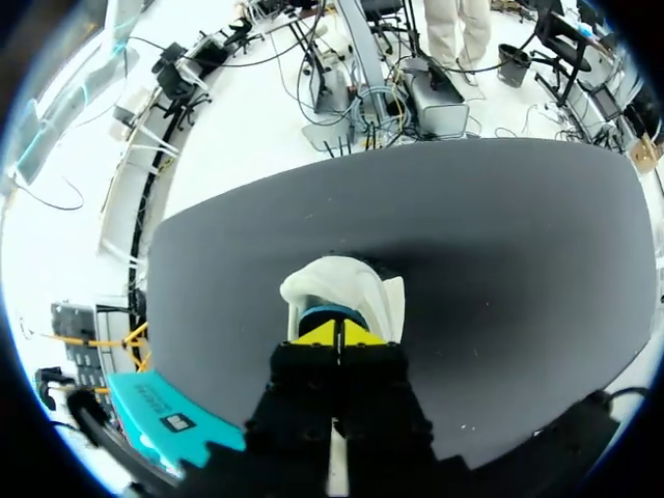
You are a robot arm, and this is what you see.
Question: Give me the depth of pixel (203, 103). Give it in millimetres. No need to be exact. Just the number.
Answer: 2297

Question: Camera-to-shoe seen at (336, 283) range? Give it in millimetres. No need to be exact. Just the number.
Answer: 129

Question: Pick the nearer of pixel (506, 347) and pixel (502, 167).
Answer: pixel (506, 347)

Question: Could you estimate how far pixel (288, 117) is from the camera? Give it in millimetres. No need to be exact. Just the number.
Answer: 1437

